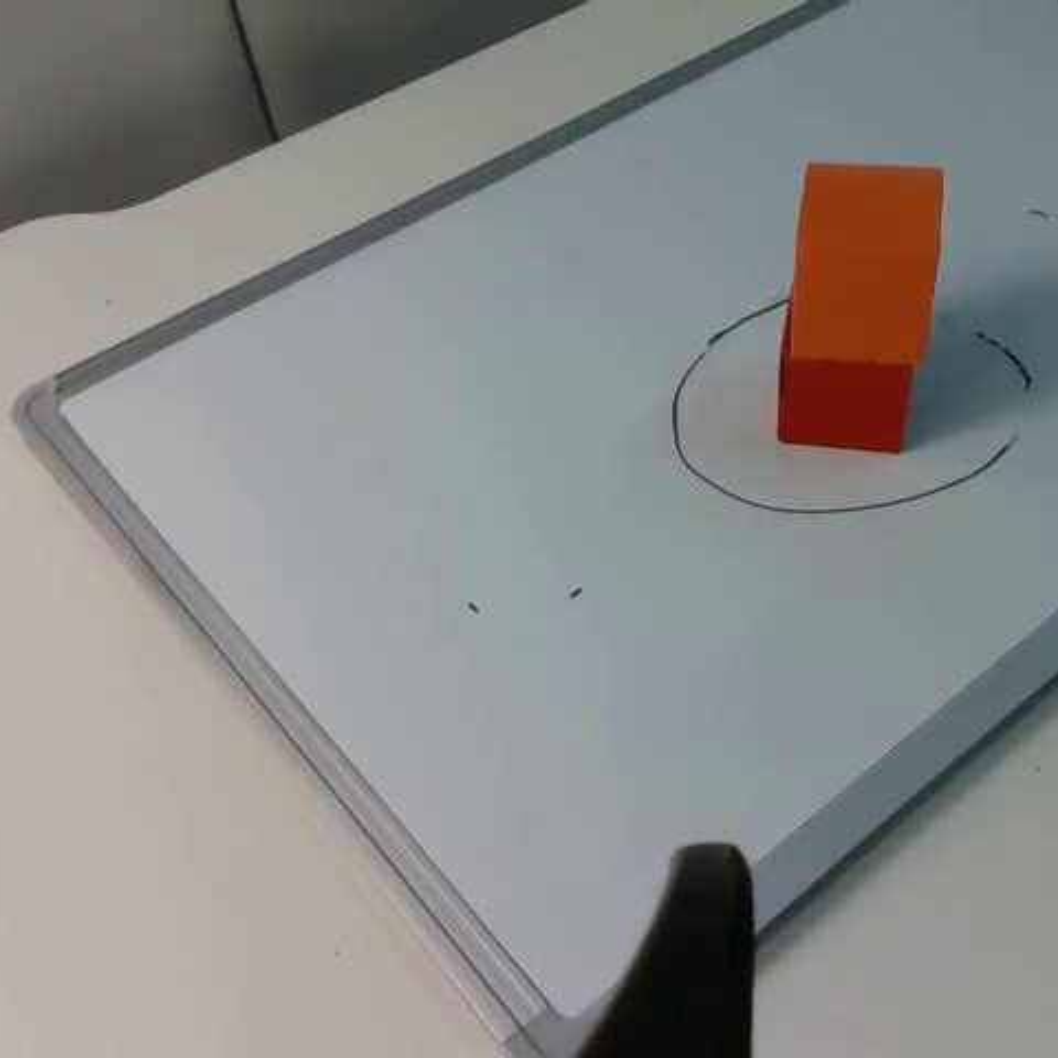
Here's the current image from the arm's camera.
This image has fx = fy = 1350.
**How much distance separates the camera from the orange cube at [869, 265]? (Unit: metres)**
About 0.476 m from the camera.

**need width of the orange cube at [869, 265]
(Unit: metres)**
It's about 0.052 m across.

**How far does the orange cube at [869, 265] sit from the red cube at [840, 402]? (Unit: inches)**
roughly 2.4 in

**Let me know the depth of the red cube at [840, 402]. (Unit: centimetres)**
The depth is 51.8 cm.

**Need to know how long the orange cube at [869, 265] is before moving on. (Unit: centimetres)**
I'd put the orange cube at [869, 265] at 10.8 cm.

